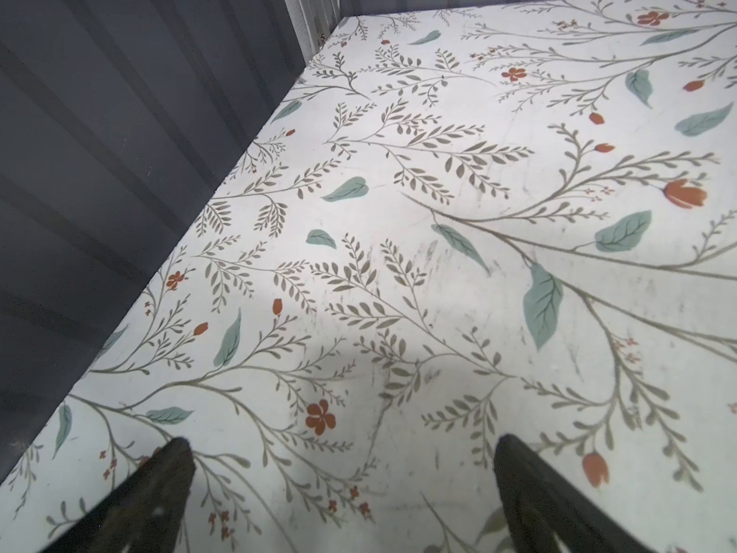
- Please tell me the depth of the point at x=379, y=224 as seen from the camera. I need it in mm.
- I'd say 192 millimetres.
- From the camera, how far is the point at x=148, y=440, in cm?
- Maybe 15.5 centimetres.
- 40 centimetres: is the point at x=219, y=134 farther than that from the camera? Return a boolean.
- false
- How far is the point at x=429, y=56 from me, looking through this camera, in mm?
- I'd say 263 millimetres.
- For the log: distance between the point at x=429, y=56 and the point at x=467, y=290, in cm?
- They're about 20.5 centimetres apart.
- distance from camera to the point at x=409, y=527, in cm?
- Maybe 12.1 centimetres.
